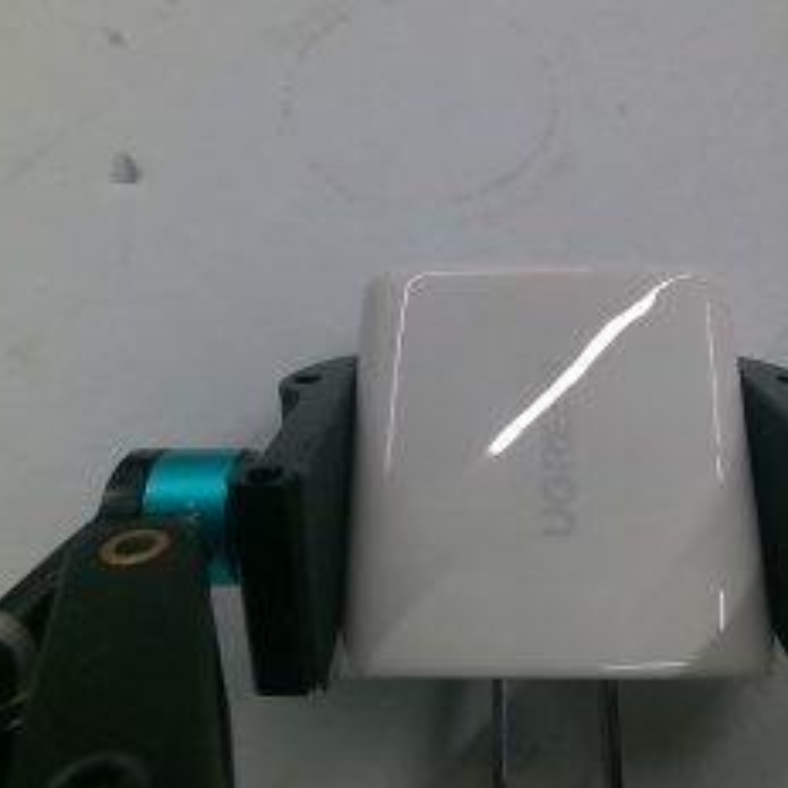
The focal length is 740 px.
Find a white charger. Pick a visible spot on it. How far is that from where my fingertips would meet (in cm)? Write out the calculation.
Where the fingertips would meet: at (538, 456), depth ~ 11.4 cm
White charger: at (558, 538), depth ~ 7.0 cm
Forward = object depth - fingertip depth = 7.0 - 11.4 = -4.4 cm
Right of the fingertips ~ -0.2 cm
Down from the fingertips ~ 0.5 cm
Distance = sqrt(forward**2 + right**2 + down**2) = sqrt((-4.4)**2 + (-0.2)**2 + 0.5**2) = 4.4 cm
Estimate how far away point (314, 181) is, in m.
0.129
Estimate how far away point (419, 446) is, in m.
0.074
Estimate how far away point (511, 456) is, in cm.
7.3
